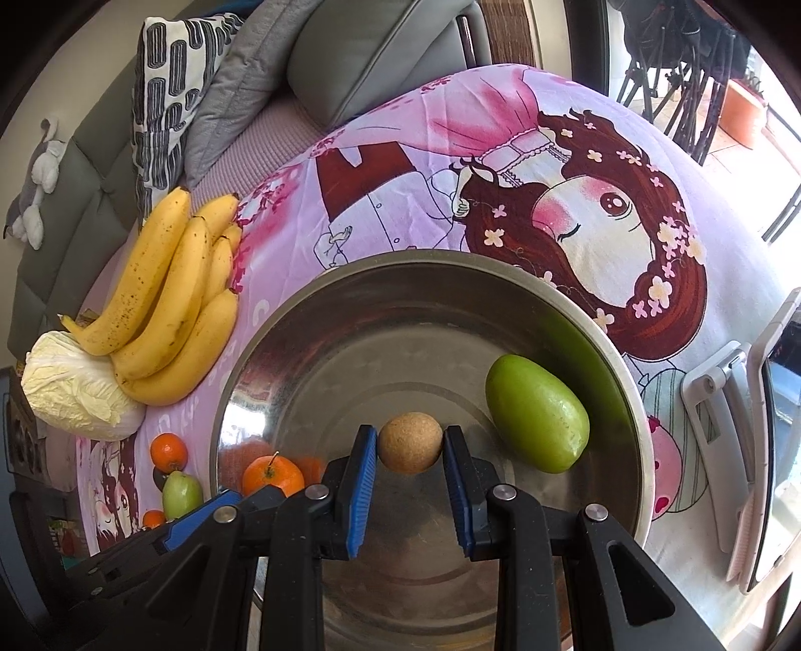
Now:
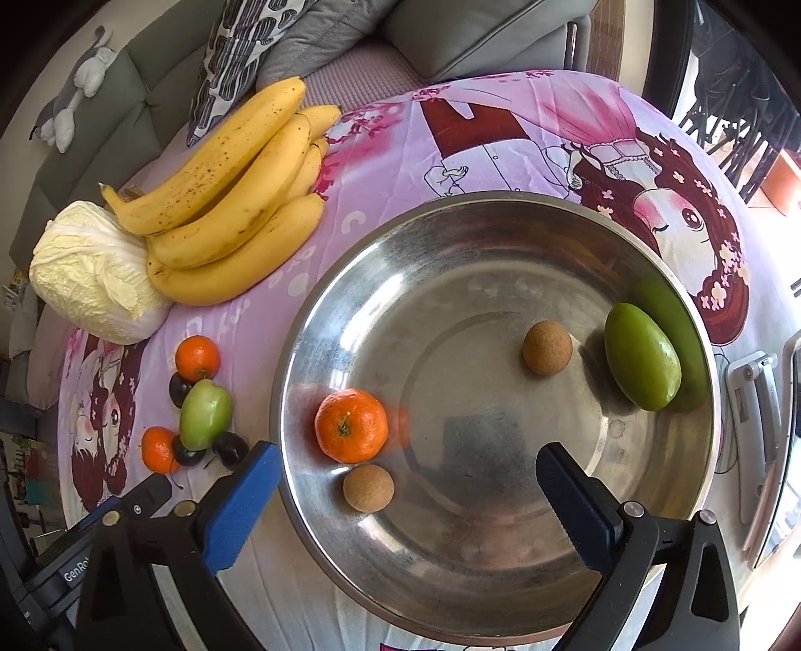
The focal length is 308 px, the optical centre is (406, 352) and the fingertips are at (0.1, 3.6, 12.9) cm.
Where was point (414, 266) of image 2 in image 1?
[302, 354]
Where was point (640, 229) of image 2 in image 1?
[541, 242]
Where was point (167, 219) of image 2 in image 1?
[115, 341]
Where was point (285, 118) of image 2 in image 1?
[179, 230]
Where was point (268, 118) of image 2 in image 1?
[163, 237]
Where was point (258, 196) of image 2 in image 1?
[175, 310]
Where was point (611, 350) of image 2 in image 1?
[493, 414]
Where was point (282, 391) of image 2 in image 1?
[216, 484]
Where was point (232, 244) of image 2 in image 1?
[168, 354]
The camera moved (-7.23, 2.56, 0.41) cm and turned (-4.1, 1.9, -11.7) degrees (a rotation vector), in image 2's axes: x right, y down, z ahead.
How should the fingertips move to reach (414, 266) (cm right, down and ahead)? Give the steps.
In image 1: (302, 354)
Lens distortion: small
With the camera's turn undone = (302, 354) rotated by (4.1, -1.9, 11.7) degrees = (294, 309)
Parallax in x = 294 - 414 = -120 px
Pixels from centre = 294 - 406 = -112 px
Depth = (focal length · move right - pixels from centre · move ahead) / parallax = (308 · (-7.23) - (-112) · 0.41) / (-120) = (-2226.84 - (-45.92)) / (-120) = -2180.92 / (-120) = 18.2 cm
Right of the camera ≈ 0.5 cm
Down from the camera ≈ -5.3 cm
Offset = (right, down, depth) - fingertips = (0.5, -5.3, 18.2) - (0.1, 3.6, 12.9) = (0.4, -8.9, 5.3) cm
Between the fingers? no
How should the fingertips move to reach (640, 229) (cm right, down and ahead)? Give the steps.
In image 1: (541, 242)
Lens distortion: too large to triangulate
Depth ≈ 14.9 cm
Right of the camera ≈ 15.7 cm
Down from the camera ≈ -8.3 cm
Offset = (right, down, depth) - fingertips = (15.7, -8.3, 14.9) - (0.1, 3.6, 12.9) = (15.6, -11.9, 2.0) cm
Between the fingers? no
